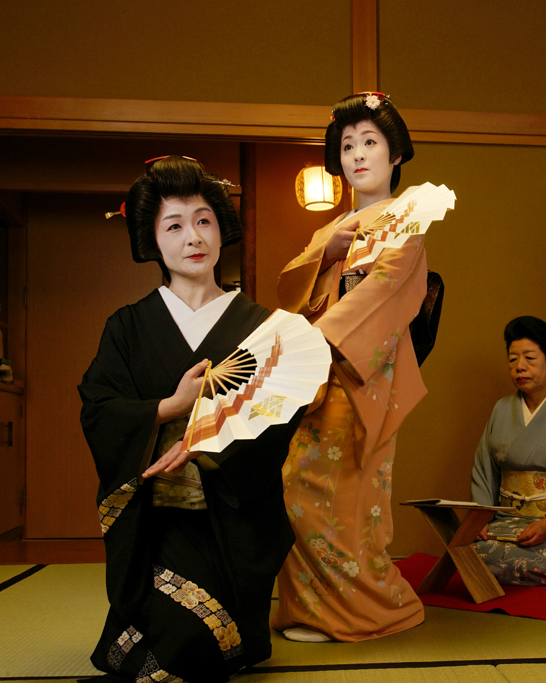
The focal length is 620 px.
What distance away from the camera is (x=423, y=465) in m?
3.31

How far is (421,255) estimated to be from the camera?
2.13m

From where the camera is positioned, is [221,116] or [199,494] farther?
[221,116]

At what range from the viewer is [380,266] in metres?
2.01

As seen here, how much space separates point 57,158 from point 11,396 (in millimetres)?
1893

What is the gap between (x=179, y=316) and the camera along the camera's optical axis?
5.89ft

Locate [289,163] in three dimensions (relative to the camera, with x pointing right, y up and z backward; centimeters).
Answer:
(14, 151, -528)

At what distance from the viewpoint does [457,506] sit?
2387mm

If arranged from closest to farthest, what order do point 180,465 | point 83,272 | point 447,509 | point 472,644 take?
1. point 180,465
2. point 472,644
3. point 447,509
4. point 83,272

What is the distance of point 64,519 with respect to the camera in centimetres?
496

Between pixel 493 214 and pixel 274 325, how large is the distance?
2.38 meters

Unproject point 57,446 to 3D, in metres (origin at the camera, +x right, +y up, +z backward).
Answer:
(-1.75, -0.86, -5.05)

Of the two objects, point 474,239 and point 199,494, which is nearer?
point 199,494

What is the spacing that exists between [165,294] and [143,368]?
0.25 meters

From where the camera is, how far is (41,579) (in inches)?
110

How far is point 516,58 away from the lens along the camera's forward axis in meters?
3.56

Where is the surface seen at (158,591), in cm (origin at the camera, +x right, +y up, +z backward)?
(-29, -63, -156)

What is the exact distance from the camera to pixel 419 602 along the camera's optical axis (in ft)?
6.88

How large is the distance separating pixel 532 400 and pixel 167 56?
2.60 meters

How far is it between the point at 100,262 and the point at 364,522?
3.89 meters

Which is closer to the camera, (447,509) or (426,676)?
(426,676)

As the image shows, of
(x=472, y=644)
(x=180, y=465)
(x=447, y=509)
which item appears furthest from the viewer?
(x=447, y=509)

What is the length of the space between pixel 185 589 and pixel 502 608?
134cm
